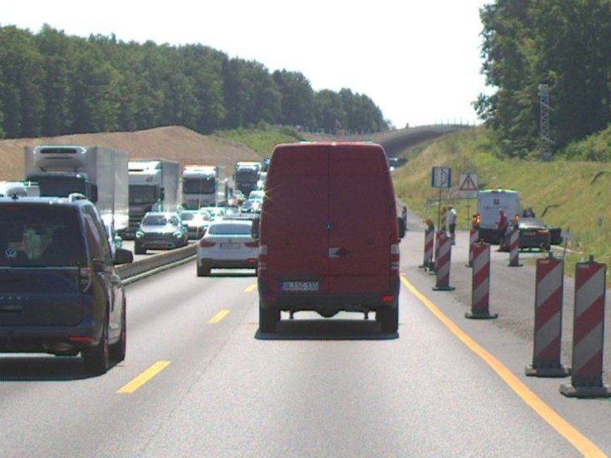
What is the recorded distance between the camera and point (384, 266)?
124ft

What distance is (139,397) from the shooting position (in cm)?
2515

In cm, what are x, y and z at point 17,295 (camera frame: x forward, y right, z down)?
(2744, -278, 64)

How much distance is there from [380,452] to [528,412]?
169 inches

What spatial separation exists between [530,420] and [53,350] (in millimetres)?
6883

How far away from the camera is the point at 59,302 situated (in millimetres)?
27474

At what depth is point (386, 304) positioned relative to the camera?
37.8m

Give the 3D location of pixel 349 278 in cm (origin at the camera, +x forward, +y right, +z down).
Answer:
(3770, 59, 66)

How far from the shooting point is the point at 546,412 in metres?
23.4

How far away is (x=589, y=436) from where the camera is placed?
20.4 m

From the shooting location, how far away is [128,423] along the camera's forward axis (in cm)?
2187

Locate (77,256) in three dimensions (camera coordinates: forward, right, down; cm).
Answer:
(2780, -224, 26)

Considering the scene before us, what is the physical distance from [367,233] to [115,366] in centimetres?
1034

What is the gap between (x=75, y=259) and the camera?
27.7 m

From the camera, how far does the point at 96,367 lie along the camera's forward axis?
97.6 ft
